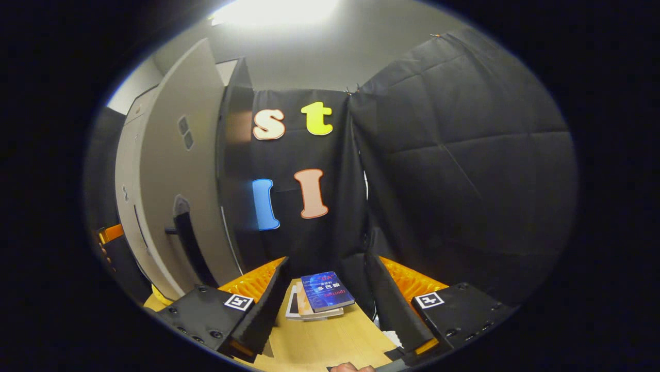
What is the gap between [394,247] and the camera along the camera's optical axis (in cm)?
77.9

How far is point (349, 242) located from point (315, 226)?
24.7 cm

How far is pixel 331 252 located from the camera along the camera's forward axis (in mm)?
1002

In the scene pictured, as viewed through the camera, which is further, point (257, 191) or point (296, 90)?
point (296, 90)

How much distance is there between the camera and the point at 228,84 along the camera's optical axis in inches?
11.27

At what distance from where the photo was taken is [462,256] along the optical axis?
40.4 centimetres

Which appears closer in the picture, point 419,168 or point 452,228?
point 452,228

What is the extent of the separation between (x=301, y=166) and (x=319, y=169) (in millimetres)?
108

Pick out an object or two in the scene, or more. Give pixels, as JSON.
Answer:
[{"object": "wooden table", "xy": [330, 346]}]

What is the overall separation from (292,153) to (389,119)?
56.3cm

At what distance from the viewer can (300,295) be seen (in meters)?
0.590

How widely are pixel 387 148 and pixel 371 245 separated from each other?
640 mm

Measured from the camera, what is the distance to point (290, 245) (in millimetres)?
906

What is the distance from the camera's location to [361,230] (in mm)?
969

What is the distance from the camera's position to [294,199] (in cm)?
91.3

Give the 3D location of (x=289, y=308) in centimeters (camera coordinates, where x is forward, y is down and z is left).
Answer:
(52.8, 58.7, 18.4)

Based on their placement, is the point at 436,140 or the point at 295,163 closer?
the point at 436,140

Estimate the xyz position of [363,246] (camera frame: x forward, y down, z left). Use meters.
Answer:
(0.970, 0.401, -0.204)
